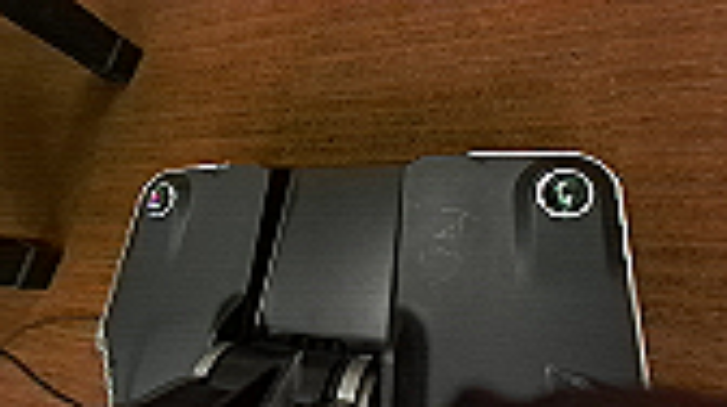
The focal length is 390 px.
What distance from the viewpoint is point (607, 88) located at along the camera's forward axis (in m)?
0.670

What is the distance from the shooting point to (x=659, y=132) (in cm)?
63.0

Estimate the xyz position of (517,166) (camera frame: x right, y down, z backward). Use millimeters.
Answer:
(175, -42, -442)

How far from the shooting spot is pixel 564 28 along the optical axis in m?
0.717

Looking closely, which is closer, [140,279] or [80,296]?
[140,279]

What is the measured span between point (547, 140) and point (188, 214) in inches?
23.73

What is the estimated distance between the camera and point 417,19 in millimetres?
801

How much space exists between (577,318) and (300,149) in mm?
607

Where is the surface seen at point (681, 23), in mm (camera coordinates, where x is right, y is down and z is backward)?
(540, -305, -661)

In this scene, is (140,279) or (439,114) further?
(439,114)

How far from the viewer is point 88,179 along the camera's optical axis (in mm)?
966

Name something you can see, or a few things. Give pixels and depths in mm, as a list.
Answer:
- dark bar (75, 41): 914 mm

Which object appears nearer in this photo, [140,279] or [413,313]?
[413,313]

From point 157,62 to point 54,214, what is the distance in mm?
472

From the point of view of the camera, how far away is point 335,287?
49.0cm

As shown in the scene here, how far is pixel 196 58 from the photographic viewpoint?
96.7 cm

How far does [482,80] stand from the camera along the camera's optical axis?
737 mm

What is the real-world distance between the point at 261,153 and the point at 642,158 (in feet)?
2.346
